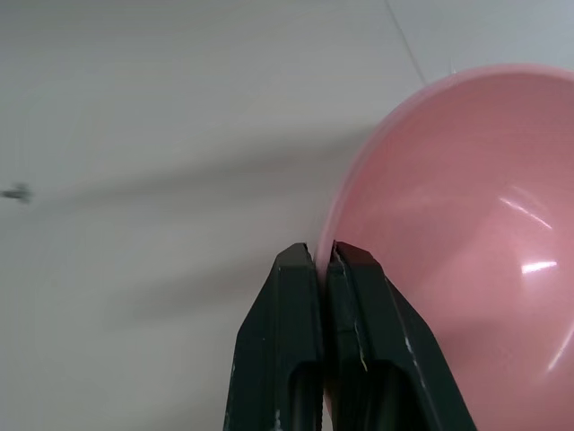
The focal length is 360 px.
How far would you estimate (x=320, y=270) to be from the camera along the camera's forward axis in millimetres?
82

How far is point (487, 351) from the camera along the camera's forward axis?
5.25 inches

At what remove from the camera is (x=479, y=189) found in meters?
0.128

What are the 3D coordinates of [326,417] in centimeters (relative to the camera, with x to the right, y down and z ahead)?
(0.9, 4.1, 7.1)

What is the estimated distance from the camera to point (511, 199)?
13.2 cm

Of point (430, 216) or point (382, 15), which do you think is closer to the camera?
point (430, 216)

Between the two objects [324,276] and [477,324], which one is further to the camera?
[477,324]

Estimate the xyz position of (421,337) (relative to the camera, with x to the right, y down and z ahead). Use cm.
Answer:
(2.5, 2.2, 6.3)

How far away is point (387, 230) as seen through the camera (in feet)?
0.393

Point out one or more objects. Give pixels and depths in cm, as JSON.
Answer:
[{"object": "pink bowl", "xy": [465, 224], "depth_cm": 13.1}]

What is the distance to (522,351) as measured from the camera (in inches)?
5.32

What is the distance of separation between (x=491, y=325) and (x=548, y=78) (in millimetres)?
89

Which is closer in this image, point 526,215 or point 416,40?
point 526,215

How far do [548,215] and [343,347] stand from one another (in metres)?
0.118

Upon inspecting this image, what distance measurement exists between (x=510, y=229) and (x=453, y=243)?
0.025m

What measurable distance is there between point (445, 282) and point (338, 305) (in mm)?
82

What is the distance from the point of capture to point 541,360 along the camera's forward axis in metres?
0.135

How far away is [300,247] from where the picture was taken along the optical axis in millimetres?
84
